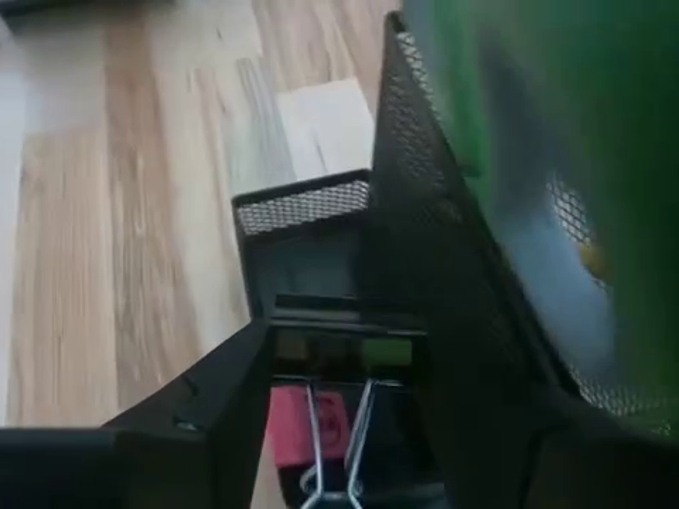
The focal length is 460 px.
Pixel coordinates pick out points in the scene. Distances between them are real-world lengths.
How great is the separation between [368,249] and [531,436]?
134 mm

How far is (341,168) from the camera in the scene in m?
0.218

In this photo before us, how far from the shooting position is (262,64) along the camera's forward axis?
246mm

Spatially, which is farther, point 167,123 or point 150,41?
point 150,41

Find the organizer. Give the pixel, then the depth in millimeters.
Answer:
[331,255], 196 millimeters

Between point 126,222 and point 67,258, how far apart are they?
30 mm

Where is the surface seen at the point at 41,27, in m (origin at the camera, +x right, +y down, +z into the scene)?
(-0.178, -0.136, 0.257)

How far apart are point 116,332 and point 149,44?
0.556 feet

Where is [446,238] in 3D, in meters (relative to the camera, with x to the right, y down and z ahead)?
(0.026, -0.004, 0.118)

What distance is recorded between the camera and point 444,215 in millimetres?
117

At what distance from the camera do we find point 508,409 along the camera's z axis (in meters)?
0.068

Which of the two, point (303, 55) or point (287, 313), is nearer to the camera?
point (287, 313)

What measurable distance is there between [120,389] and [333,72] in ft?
0.608

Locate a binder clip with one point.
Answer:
(331, 455)

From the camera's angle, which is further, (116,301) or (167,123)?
(167,123)

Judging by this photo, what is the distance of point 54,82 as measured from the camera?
0.784 ft

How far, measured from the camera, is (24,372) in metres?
0.172

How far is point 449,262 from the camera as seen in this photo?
11.7cm

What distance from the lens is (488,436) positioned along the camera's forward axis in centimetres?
7.3
